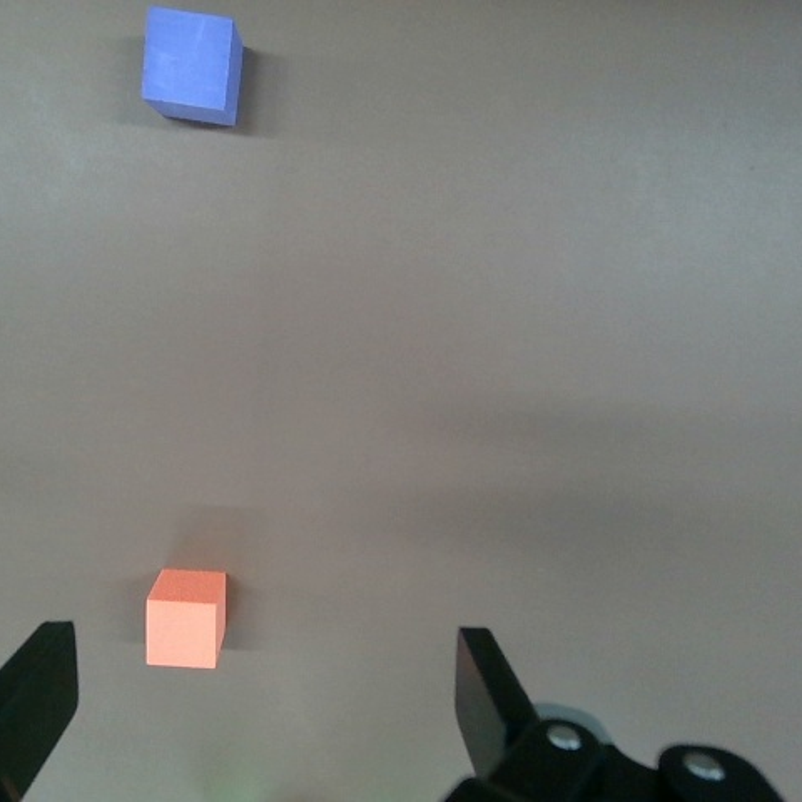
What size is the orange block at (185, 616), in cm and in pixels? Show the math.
Physical size ≈ 8.2 cm
Edges: (185, 570), (185, 665)
Size in the image = 665 - 570 = 95 px
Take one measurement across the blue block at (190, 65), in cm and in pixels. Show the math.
Physical size ≈ 7.1 cm
Edges: (144, 61), (242, 71)
Size in the image = √((242 - 144)² + (71 - 61)²) = 99 px
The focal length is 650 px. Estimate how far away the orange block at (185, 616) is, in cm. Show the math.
Depth = focal length · physical size / size in the image = 650 · 8.2 / 95 = 56.1 cm
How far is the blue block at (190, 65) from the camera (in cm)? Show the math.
Depth = focal length · physical size / size in the image = 650 · 7.1 / 99 = 46.6 cm
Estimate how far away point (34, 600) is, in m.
0.610
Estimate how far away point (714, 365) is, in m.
0.559
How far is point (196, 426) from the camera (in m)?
0.571
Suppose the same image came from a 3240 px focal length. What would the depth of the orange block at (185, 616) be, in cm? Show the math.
Depth = focal length · physical size / size in the image = 3240 · 8.2 / 95 = 279.7 cm
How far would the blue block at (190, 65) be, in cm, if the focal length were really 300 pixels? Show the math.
Depth = focal length · physical size / size in the image = 300 · 7.1 / 99 = 21.5 cm
